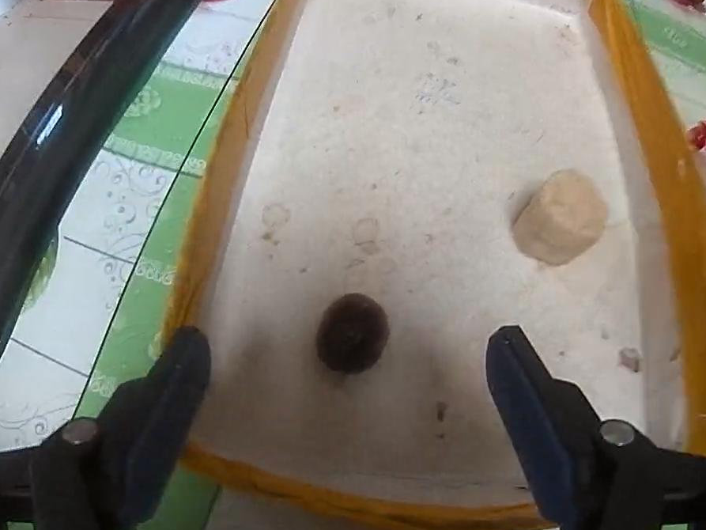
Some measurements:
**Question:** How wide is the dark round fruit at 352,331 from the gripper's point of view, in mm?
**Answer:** 23 millimeters

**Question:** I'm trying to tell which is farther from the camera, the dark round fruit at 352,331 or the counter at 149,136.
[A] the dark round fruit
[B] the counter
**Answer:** B

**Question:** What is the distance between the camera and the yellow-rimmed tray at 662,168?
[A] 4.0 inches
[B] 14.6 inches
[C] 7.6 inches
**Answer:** C

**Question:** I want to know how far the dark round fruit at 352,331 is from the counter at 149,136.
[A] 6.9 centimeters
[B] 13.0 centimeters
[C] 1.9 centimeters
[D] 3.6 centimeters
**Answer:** B

